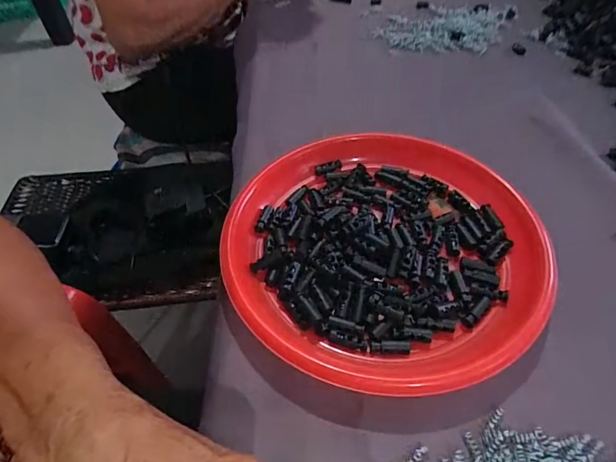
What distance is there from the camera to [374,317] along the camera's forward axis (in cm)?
26.5

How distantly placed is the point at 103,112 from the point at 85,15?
1.23 m

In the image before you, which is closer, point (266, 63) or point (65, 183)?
point (266, 63)

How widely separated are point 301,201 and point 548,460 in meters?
0.23

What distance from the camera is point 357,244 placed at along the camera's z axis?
0.29m

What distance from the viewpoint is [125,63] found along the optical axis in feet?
2.08

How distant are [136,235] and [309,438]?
0.40 m

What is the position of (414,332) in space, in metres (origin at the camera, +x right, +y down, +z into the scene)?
(0.069, 0.066, 0.262)

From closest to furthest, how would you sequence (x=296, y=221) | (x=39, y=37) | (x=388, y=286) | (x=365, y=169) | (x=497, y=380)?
(x=497, y=380) < (x=388, y=286) < (x=296, y=221) < (x=365, y=169) < (x=39, y=37)

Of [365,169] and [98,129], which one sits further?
[98,129]

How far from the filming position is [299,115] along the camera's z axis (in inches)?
24.53

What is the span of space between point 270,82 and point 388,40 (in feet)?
0.56

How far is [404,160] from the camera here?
363 millimetres

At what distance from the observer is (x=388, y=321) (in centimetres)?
26.3

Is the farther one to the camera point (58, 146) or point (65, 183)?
point (58, 146)

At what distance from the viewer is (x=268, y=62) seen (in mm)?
541

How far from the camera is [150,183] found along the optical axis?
0.56m

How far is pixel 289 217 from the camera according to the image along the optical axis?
0.33 m

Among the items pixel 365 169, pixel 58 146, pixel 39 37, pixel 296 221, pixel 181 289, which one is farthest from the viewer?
pixel 58 146

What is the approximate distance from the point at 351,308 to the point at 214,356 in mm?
95

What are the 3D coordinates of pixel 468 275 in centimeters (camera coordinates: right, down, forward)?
(11.5, 3.2, 28.7)

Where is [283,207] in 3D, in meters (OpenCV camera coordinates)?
(-0.020, -0.020, 0.338)

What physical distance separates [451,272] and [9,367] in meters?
0.26
